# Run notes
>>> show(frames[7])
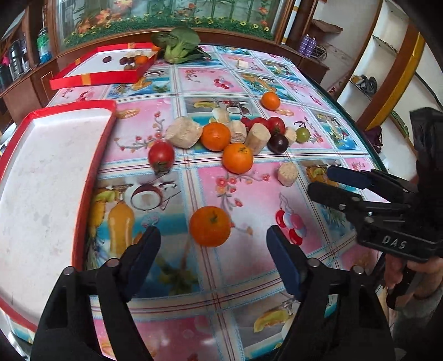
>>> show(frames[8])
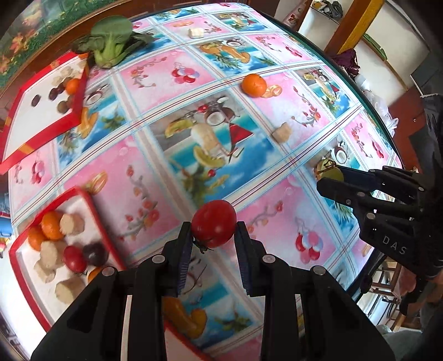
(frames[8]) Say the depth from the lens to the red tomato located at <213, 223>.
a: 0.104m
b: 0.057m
a
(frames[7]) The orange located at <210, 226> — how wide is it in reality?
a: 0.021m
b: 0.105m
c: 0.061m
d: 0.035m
d
